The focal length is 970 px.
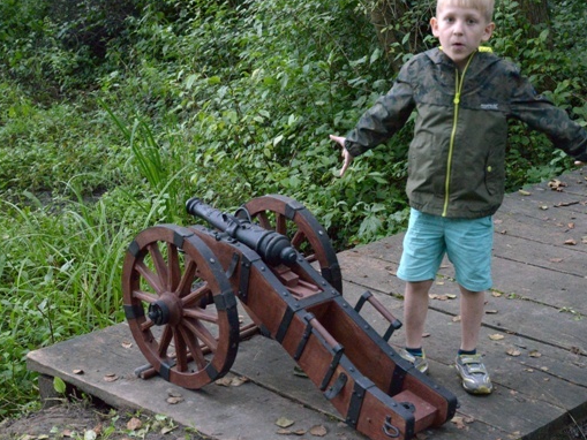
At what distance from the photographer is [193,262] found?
3783 mm

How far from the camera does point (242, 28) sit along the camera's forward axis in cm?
994

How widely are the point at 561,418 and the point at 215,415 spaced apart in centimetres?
132

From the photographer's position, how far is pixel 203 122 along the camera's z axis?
8.17 metres

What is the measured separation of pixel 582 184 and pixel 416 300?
3.14 meters

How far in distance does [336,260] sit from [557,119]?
1.10m

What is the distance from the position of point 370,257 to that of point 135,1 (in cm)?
901

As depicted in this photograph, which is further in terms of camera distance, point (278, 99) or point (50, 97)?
point (50, 97)

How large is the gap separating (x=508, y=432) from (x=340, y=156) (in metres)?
4.45

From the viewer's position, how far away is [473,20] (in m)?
3.58

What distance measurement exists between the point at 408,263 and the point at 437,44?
4.72 metres

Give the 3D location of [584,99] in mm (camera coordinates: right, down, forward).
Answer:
(2548, -1057, 8433)

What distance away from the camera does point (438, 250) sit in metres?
3.88

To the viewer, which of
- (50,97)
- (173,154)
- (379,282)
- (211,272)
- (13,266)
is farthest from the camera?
(50,97)

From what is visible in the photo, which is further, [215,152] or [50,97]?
[50,97]

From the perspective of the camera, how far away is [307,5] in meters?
8.35

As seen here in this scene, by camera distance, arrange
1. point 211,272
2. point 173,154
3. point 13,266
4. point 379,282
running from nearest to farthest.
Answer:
point 211,272, point 379,282, point 13,266, point 173,154

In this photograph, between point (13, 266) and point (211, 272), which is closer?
point (211, 272)

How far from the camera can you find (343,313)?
3751mm

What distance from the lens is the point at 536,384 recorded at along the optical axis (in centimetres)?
389

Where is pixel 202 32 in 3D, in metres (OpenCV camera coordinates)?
(-0.94, -1.93, 10.00)

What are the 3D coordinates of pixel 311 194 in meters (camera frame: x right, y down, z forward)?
(0.14, -0.20, 7.40)

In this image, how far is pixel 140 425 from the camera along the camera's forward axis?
3.83 meters
